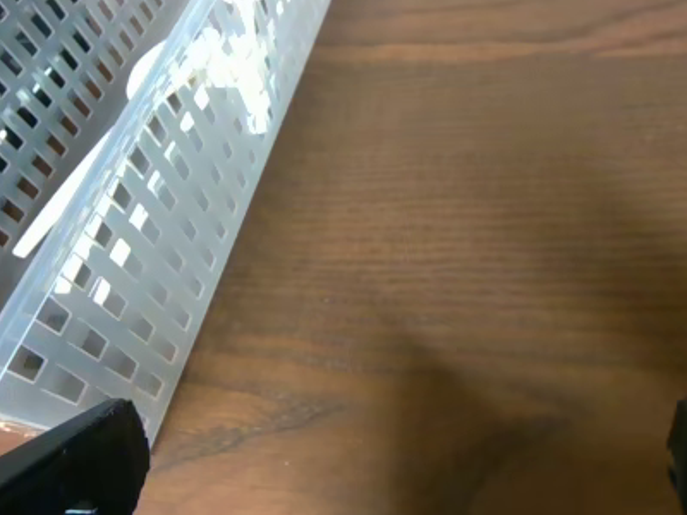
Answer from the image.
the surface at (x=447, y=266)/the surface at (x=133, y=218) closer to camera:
The surface at (x=133, y=218)
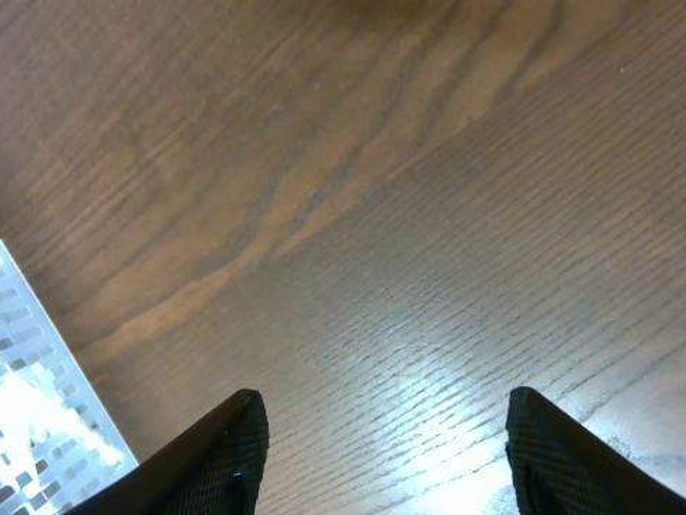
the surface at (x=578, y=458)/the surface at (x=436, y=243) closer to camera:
The surface at (x=578, y=458)
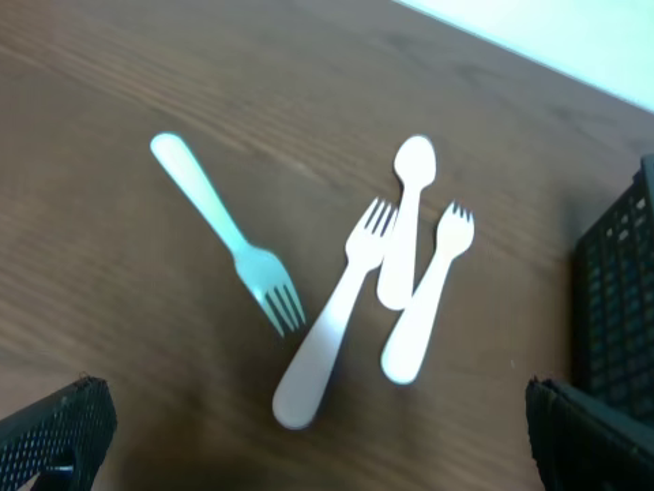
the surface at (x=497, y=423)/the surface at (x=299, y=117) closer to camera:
The surface at (x=497, y=423)
